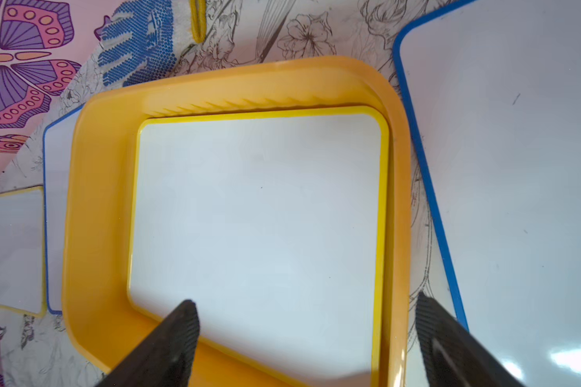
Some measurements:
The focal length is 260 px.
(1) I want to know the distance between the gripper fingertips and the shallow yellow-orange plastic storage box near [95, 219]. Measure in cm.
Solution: 32.4
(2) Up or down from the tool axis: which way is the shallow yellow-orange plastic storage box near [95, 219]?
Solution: down
